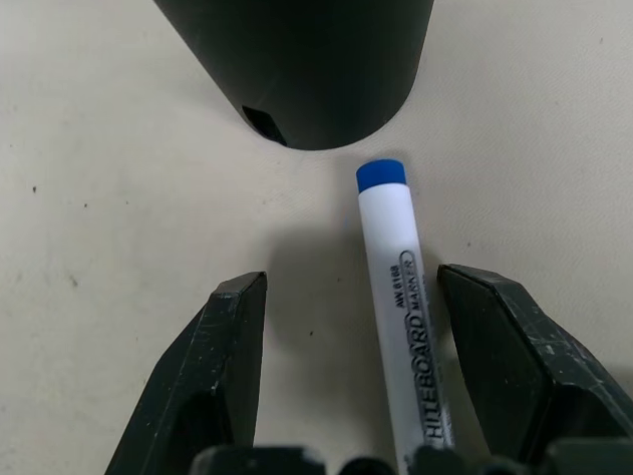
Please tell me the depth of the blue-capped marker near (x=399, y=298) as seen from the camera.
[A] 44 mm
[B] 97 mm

B

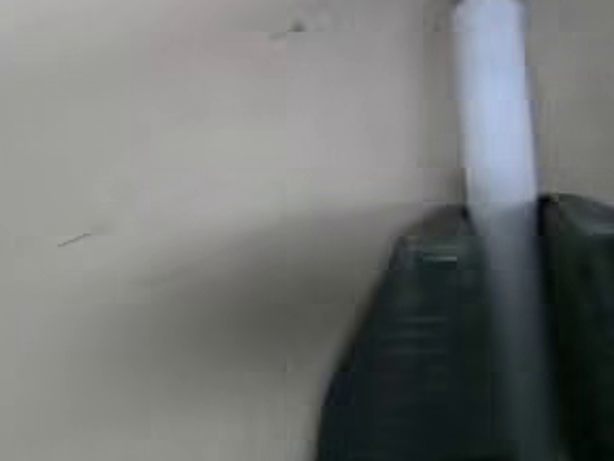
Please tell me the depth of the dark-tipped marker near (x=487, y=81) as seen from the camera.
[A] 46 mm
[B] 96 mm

B

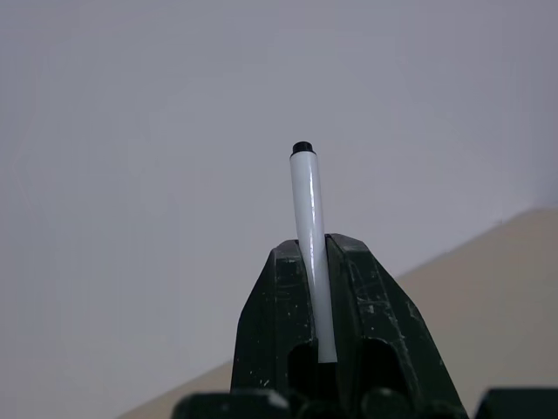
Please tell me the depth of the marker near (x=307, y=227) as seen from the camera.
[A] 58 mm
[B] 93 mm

B

